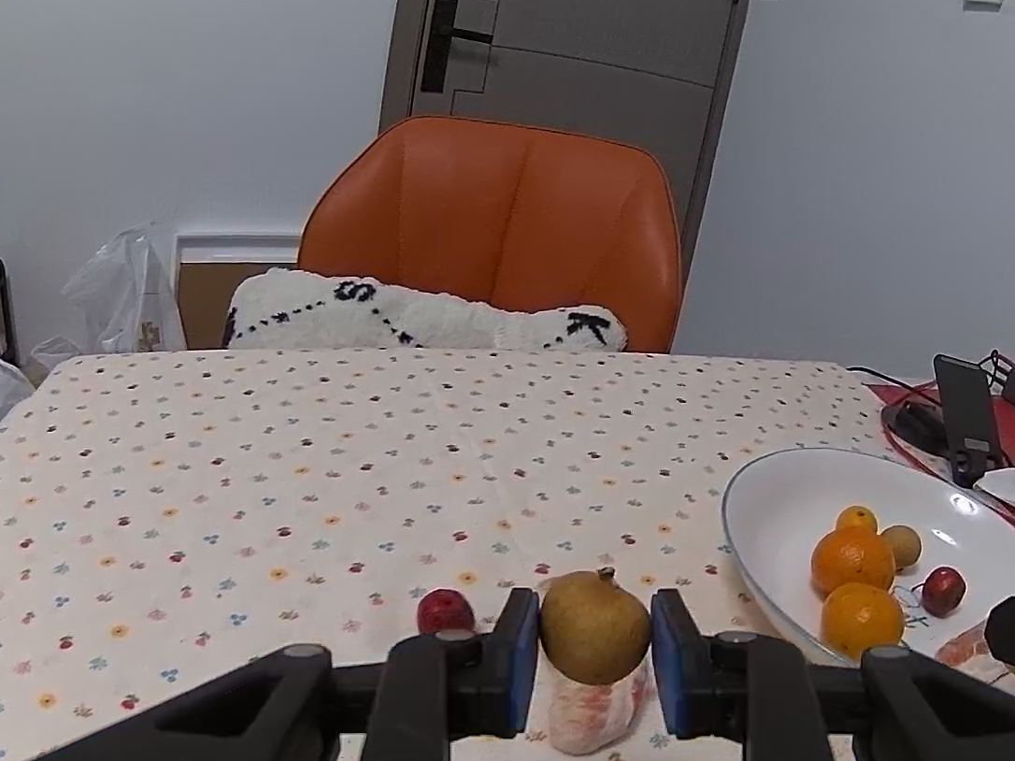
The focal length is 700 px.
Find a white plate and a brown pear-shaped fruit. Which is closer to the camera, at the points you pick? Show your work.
White plate: pixel (784, 496), depth ≈ 38.4 cm
Brown pear-shaped fruit: pixel (593, 624), depth ≈ 13.3 cm
Depths: 13.3 < 38.4
Answer: brown pear-shaped fruit
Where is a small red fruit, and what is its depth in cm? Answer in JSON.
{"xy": [442, 610], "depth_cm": 26.9}
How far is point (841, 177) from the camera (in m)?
1.322
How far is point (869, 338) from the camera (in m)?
1.285
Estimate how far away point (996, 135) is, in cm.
94.2
